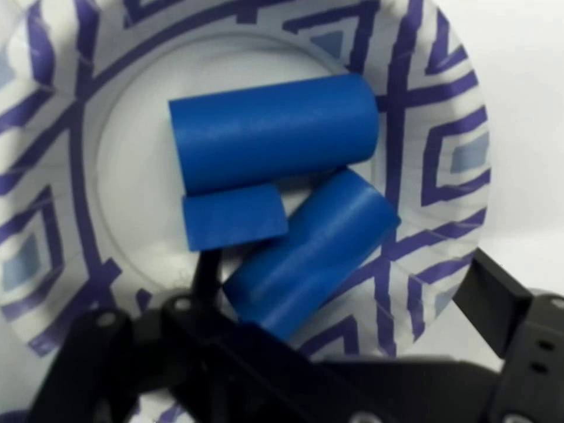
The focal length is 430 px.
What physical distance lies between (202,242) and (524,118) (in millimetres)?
125

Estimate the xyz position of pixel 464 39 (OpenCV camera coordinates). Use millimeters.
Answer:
(65, -62, 160)

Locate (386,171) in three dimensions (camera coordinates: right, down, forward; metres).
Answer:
(0.039, -0.015, 0.166)

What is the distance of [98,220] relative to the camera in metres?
0.157

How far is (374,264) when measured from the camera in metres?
0.167

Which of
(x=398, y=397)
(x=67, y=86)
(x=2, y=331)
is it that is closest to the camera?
(x=398, y=397)

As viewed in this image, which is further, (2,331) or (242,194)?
(2,331)

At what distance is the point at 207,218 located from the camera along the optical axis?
0.467 ft

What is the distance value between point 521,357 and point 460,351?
97 millimetres

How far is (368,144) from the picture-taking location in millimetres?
148

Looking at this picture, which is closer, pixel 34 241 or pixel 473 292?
pixel 34 241

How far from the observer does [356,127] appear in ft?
0.472

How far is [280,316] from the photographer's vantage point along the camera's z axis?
150mm

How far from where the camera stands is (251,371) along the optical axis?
8.4cm

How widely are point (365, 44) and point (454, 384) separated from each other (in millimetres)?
105

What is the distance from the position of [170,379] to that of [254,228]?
0.174 ft

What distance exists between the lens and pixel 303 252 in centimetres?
15.2

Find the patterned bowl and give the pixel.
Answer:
(35, 153)
